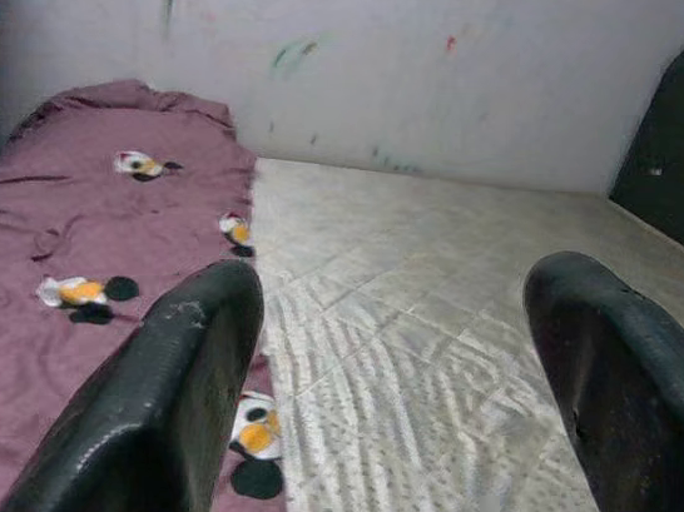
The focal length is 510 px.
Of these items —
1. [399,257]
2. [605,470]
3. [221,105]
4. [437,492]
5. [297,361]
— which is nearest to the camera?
[605,470]

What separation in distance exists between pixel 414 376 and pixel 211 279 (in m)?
0.652

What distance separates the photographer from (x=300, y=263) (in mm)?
918

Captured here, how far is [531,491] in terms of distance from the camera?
0.568 metres

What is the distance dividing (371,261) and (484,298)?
220 mm

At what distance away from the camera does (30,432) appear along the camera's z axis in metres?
0.499

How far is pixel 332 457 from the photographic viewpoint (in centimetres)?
56.4

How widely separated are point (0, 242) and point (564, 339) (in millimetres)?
876

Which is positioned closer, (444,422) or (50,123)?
(444,422)

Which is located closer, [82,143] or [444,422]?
[444,422]

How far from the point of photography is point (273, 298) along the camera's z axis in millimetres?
809

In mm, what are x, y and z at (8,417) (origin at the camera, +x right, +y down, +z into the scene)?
(-326, 158, 514)

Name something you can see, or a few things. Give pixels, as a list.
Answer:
- marked white wall (459, 55)

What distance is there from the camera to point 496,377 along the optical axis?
2.413ft

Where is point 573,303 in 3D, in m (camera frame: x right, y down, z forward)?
(0.038, 0.008, 0.082)

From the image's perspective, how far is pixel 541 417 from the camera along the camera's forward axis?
67.7cm

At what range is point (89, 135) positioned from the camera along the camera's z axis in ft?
3.510

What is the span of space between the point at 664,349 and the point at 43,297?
2.482ft
